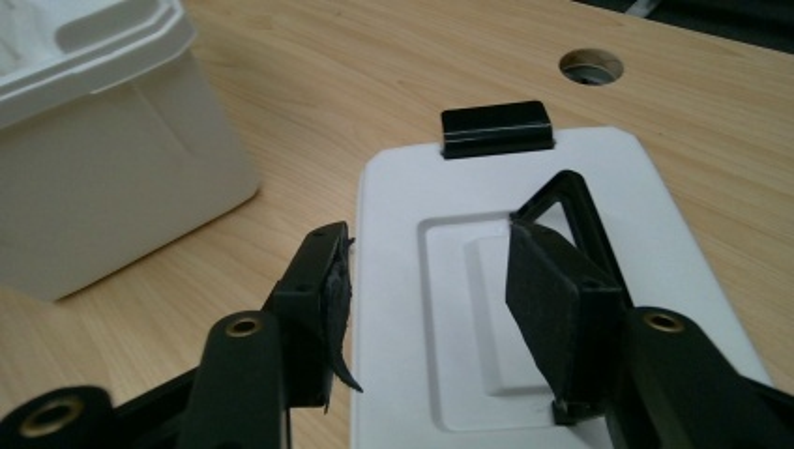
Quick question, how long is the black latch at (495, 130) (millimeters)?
63 millimeters

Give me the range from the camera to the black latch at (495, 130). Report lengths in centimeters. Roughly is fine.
24 centimeters

